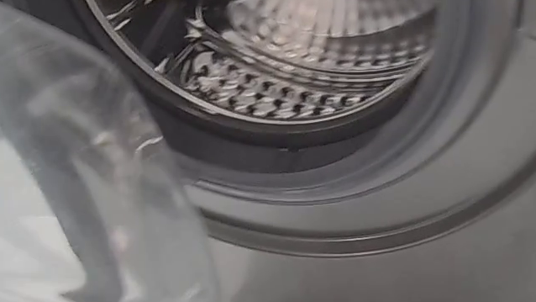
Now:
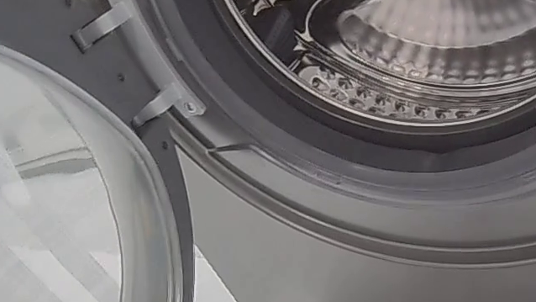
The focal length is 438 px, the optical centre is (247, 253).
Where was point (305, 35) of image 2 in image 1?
[197, 23]
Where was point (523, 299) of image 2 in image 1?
[379, 282]
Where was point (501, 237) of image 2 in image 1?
[348, 229]
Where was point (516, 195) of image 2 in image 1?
[351, 195]
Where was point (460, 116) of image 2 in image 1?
[316, 114]
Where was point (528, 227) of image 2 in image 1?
[370, 221]
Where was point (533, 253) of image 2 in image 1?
[378, 244]
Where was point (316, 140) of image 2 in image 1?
[180, 139]
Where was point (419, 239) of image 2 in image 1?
[277, 229]
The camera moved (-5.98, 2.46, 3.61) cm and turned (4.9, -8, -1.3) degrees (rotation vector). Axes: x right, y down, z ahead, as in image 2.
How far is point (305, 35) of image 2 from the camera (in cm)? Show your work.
Match in image 1: (197, 23)
Lens distortion: too large to triangulate
Estimated depth ≈ 54.5 cm
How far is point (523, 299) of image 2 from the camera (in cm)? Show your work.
Match in image 1: (379, 282)
Lens distortion: too large to triangulate
Estimated depth ≈ 33.1 cm
